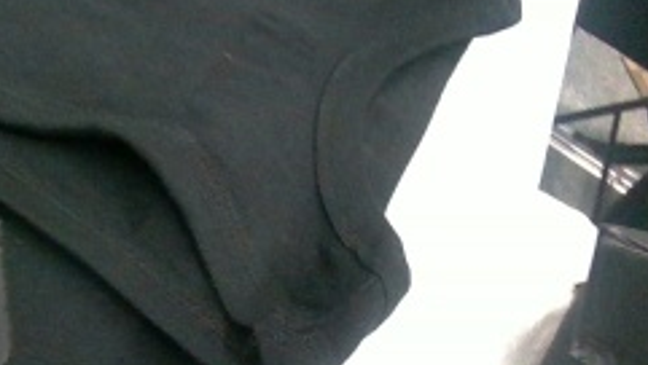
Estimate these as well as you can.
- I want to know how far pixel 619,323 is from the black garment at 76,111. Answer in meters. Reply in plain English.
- I get 0.147 m.
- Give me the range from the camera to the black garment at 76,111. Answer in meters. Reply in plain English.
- Its depth is about 0.167 m.
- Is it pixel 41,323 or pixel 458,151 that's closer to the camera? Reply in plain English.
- That would be pixel 41,323.
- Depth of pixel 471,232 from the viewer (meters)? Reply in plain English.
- Roughly 0.219 m.
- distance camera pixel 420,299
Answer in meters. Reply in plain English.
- Roughly 0.193 m.
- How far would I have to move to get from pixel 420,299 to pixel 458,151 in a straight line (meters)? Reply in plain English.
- I'd say 0.071 m.
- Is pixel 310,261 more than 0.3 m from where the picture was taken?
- no
